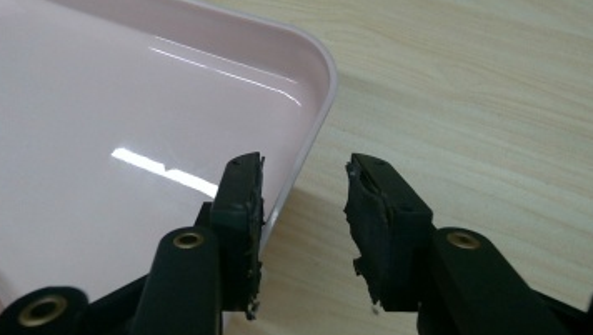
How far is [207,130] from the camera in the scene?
0.613ft

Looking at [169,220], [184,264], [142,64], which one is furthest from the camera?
[142,64]

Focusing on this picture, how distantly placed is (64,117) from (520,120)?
261mm

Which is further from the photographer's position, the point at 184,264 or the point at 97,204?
the point at 97,204

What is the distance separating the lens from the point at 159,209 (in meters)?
0.177

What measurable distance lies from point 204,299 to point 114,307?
0.064 ft

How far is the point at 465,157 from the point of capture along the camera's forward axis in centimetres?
21.6

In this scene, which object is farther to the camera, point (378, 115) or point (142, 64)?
point (378, 115)

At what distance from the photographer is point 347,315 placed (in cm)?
19.6

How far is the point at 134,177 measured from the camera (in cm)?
18.2

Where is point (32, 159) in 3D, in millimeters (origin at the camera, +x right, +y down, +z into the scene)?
(-141, -4, 183)

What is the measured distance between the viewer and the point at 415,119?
0.225m

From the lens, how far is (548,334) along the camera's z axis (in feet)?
0.169

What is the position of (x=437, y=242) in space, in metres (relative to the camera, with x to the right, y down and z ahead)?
(0.028, 0.015, 0.073)

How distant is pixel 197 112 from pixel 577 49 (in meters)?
0.233

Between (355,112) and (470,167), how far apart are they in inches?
2.89

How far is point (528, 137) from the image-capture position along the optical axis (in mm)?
217

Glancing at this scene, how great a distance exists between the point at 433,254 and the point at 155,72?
17.6 centimetres

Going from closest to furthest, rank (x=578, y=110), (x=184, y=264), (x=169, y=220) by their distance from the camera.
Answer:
(x=184, y=264) → (x=169, y=220) → (x=578, y=110)

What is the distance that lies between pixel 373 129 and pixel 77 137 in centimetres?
16.9

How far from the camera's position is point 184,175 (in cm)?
18.2

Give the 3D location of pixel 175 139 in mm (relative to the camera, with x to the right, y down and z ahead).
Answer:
(-64, -15, 187)

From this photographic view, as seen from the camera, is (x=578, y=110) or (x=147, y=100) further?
(x=578, y=110)
